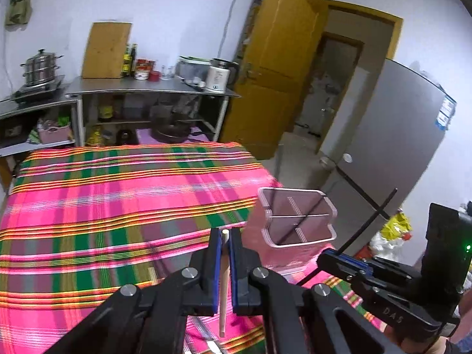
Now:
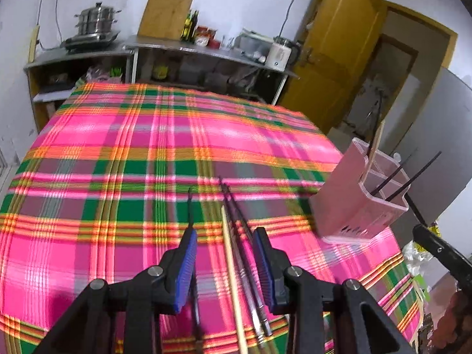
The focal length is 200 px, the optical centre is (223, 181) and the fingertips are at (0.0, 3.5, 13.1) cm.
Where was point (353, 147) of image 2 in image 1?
[258, 199]
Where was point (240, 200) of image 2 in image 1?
[167, 258]
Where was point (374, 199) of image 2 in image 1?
[283, 246]
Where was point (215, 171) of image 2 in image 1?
[143, 235]
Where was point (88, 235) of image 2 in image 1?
[59, 303]
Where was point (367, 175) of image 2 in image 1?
[273, 224]
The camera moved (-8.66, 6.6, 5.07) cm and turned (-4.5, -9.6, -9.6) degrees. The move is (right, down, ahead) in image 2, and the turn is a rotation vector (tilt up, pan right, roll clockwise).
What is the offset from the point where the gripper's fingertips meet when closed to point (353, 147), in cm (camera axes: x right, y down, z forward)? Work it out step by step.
Match in image 1: (258, 199)
Lens distortion: too large to triangulate
Depth by eye ≈ 24.4 cm
Right of the camera ≈ 19.0 cm
Down from the camera ≈ -5.0 cm
Offset = (right, down, depth) − fingertips = (19.0, -5.0, 24.4) − (0.0, 3.5, 13.1) = (19.0, -8.5, 11.3) cm
Between the fingers? no
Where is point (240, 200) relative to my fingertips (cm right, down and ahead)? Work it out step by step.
Match in image 1: (167, 258)
Lens distortion: too large to triangulate
Depth by eye ≈ 29.0 cm
Right of the camera = (x − centre x) × depth ÷ focal length = (240 − 223) × 29.0 ÷ 200 = 2.5 cm
Down from the camera = (y − centre y) × depth ÷ focal length = (200 − 181) × 29.0 ÷ 200 = 2.8 cm
Offset = (right, down, depth) − fingertips = (2.5, 2.8, 29.0) − (0.0, 3.5, 13.1) = (2.5, -0.7, 15.9) cm
Between the fingers? no
